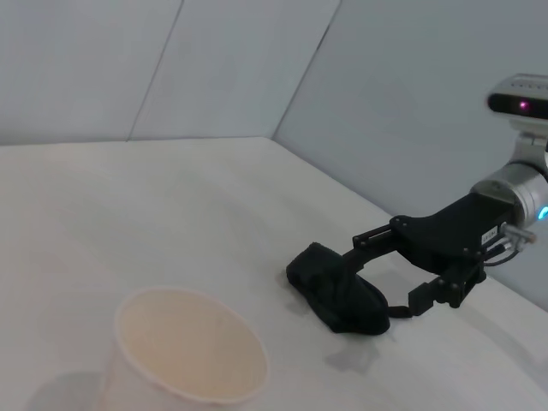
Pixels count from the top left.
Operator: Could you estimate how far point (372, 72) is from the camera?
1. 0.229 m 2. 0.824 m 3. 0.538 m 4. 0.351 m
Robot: 2
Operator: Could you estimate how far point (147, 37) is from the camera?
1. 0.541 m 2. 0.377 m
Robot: 1
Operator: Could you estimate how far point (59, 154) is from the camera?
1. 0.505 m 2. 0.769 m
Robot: 1
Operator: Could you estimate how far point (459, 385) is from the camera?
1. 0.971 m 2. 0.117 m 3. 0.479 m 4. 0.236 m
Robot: 3
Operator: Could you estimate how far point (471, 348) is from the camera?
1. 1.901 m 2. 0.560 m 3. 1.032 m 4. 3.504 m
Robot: 2
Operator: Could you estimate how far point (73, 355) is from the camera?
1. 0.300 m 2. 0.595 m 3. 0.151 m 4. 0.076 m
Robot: 1
